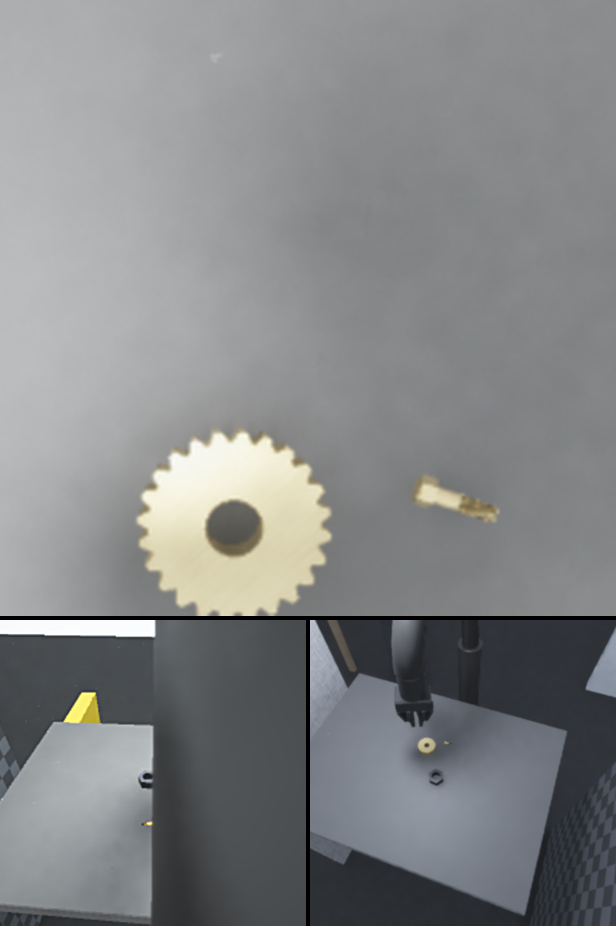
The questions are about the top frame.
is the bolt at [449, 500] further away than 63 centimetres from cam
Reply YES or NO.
NO
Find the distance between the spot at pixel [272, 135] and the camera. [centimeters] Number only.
27.6
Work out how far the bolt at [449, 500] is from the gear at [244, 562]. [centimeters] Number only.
6.2
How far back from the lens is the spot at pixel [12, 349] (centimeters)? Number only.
26.4
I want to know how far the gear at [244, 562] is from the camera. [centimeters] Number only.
25.6
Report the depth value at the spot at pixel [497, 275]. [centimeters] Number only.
28.3
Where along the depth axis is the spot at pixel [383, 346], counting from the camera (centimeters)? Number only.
27.8
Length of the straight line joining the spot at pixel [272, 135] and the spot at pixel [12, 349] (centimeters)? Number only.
9.7
